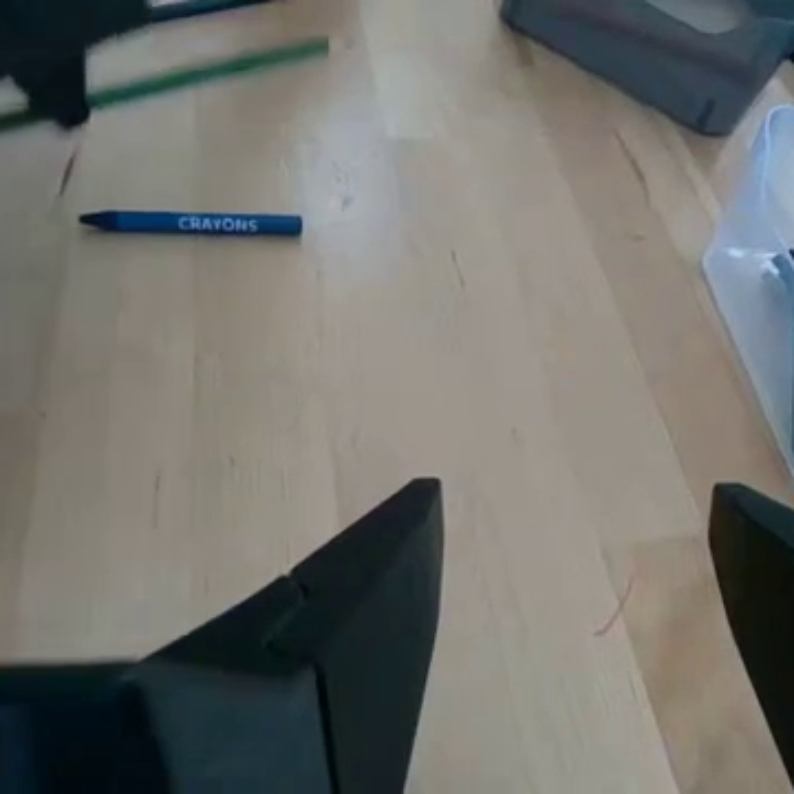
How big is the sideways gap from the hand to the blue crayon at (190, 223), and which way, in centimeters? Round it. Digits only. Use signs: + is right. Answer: -14
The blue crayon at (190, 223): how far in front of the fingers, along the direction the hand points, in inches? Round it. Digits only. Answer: 8
